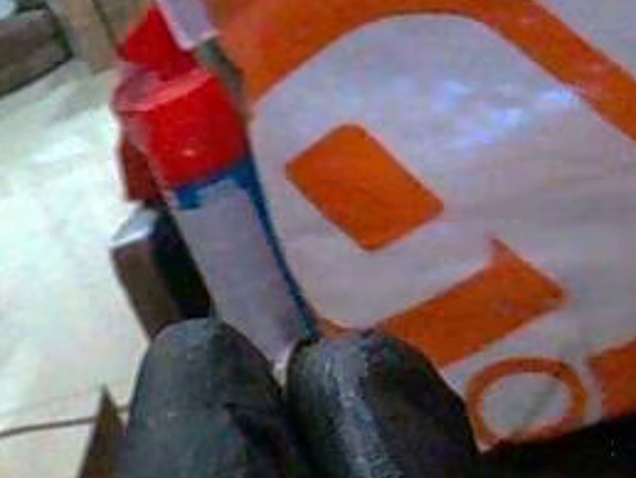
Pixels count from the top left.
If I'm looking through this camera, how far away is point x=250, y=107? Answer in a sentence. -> From where the picture was taken, point x=250, y=107 is about 488 millimeters away.
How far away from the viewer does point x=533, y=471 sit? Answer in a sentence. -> The camera sees point x=533, y=471 at a depth of 510 millimeters.
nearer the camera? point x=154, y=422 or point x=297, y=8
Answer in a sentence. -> For point x=154, y=422 versus point x=297, y=8, closer to the camera is point x=154, y=422.
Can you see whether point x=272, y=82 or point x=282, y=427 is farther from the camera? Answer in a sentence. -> From the camera's viewpoint, the farther of point x=272, y=82 and point x=282, y=427 is point x=272, y=82.
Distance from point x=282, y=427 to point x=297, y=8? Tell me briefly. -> Straight-line distance, point x=297, y=8 to point x=282, y=427: 386 millimeters.
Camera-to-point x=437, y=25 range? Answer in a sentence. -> The camera is separated from point x=437, y=25 by 421 millimeters.
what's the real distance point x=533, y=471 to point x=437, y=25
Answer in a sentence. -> The distance separating point x=533, y=471 and point x=437, y=25 is roughly 231 millimeters.
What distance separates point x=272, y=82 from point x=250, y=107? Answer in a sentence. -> The 3D distance between point x=272, y=82 and point x=250, y=107 comes to 26 millimeters.
